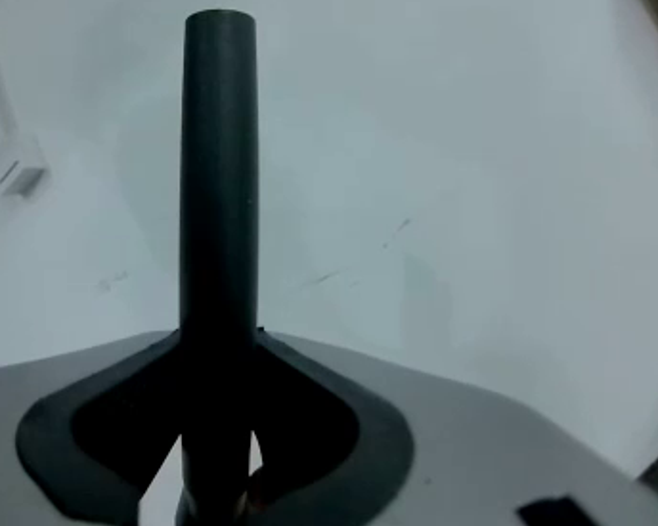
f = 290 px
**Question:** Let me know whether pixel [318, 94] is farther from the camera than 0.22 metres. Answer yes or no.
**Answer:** yes

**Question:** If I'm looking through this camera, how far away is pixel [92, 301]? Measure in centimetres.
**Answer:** 34.9

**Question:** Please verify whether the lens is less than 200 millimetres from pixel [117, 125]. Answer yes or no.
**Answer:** no

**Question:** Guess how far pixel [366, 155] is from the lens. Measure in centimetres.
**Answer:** 32.3

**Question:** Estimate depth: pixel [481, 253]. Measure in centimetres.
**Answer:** 35.9

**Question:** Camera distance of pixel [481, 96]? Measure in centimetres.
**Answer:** 31.6

